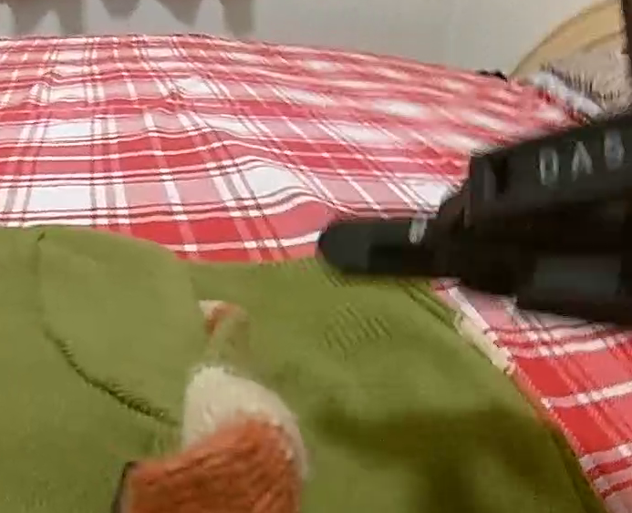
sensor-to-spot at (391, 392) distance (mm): 231
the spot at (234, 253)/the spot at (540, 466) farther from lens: spot at (234, 253)
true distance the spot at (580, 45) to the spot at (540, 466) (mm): 1777
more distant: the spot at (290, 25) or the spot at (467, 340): spot at (290, 25)
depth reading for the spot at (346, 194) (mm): 464
